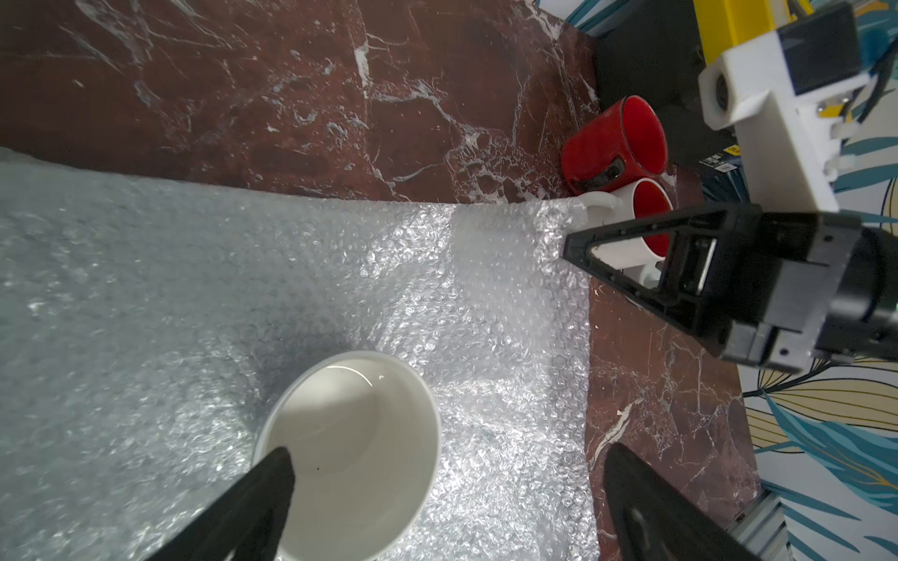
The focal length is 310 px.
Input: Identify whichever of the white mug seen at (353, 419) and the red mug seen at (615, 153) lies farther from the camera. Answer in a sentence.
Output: Between the white mug seen at (353, 419) and the red mug seen at (615, 153), the greater distance from the camera belongs to the red mug.
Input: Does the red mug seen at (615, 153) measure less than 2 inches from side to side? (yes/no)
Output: no
